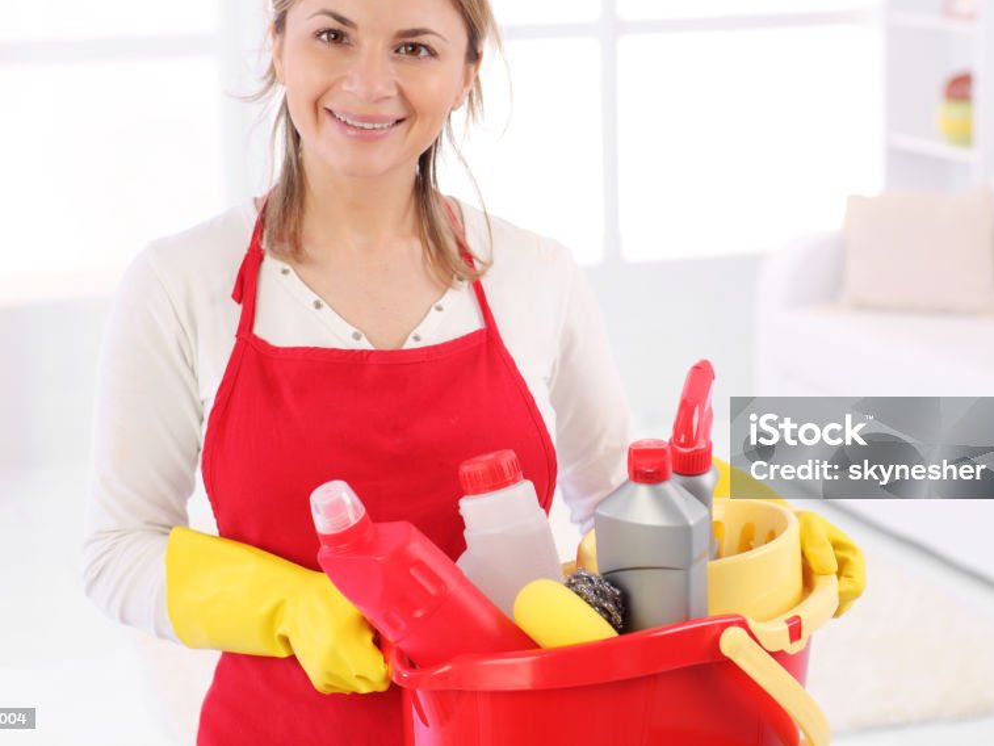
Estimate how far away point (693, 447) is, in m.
2.206
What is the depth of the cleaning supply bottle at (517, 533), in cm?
226.9
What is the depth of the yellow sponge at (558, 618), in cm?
210.6
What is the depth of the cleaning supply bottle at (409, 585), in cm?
210.0
